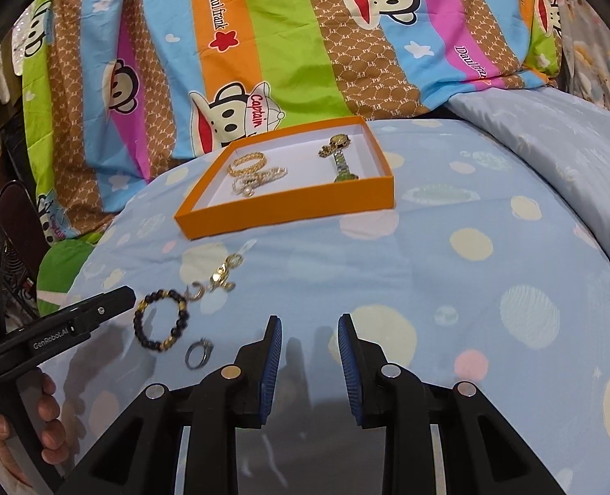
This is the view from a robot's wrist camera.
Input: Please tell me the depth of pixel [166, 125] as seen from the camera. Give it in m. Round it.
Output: 0.53 metres
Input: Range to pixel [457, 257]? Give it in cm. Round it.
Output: 16 centimetres
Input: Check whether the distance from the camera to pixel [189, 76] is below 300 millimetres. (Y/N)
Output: N
